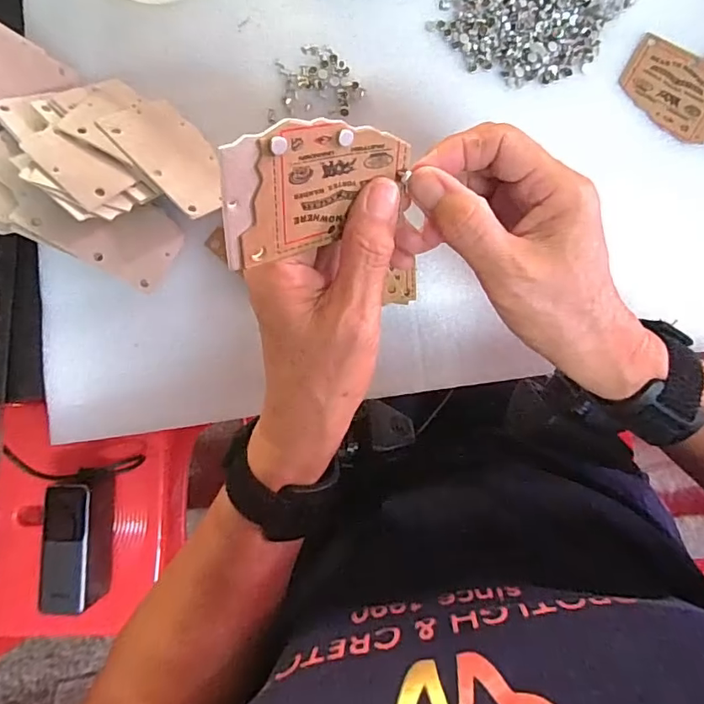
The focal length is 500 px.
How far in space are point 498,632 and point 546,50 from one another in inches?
13.04

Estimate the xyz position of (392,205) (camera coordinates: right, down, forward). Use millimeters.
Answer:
(18, -66, 210)

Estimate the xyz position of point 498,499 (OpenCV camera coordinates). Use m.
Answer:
(0.095, 0.089, 0.342)

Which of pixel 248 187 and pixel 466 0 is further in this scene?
pixel 466 0

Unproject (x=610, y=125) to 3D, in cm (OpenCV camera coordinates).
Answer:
(17.8, -15.8, 31.4)

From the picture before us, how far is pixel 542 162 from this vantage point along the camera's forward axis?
20.1cm

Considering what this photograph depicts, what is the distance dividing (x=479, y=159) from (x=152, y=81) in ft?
0.822

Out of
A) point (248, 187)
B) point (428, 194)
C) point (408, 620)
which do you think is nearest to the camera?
point (248, 187)

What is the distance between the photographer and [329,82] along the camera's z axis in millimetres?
316

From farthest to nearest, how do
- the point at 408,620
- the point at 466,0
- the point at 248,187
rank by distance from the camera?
the point at 466,0 → the point at 408,620 → the point at 248,187

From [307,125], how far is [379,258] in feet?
0.201

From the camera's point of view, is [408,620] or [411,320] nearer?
[408,620]

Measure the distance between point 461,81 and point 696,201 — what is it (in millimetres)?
183

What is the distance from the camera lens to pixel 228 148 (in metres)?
0.168

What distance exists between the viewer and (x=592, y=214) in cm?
20.4

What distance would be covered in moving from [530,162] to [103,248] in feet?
0.814

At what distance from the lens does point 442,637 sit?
23.9 centimetres

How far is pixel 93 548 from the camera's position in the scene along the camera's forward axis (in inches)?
24.30

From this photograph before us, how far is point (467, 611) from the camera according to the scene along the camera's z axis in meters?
0.250

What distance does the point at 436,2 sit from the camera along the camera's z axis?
30.7 cm

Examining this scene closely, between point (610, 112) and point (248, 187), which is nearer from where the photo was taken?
point (248, 187)

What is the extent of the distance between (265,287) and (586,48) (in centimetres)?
28.1

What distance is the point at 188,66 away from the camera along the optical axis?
1.068 feet
